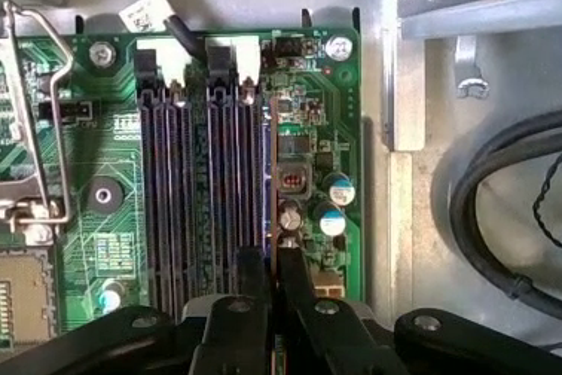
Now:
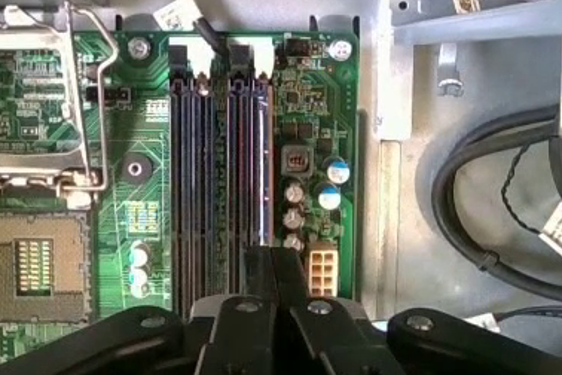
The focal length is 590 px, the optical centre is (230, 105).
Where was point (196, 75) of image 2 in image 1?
[169, 83]
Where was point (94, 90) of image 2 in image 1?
[49, 105]
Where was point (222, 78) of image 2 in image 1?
[200, 86]
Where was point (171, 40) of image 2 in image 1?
[140, 44]
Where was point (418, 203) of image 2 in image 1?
[435, 221]
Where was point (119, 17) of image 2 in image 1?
[80, 18]
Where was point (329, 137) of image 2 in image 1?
[329, 151]
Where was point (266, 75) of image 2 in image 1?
[252, 80]
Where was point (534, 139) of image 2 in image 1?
out of view
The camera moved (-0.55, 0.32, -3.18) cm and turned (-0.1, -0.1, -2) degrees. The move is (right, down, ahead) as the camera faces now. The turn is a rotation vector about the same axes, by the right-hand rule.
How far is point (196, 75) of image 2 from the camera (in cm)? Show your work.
In image 1: (169, 83)
Lens distortion: small
Corrected for the turn = (169, 83) rotated by (0.1, 0.1, 2) degrees = (171, 80)
Shift in x = 171 - 196 = -25 px
Pixels from centre = 171 - 230 = -59 px
Depth = (focal length * move right - pixels from centre * move ahead) / shift = (590 * (-0.55) - (-59) * (-3.18)) / (-25) = (-324.5 - 187.62) / (-25) = -512.12 / (-25) = 20.5 cm
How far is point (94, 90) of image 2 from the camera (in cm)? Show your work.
In image 1: (49, 105)
Lens distortion: small
Corrected for the turn = (49, 105) rotated by (0.1, 0.1, 2) degrees = (50, 98)
Shift in x = 50 - 94 = -44 px
Pixels from centre = 50 - 230 = -180 px
Depth = (focal length * move right - pixels from centre * move ahead) / shift = (590 * (-0.55) - (-180) * (-3.18)) / (-44) = (-324.5 - 572.4) / (-44) = -896.9 / (-44) = 20.4 cm
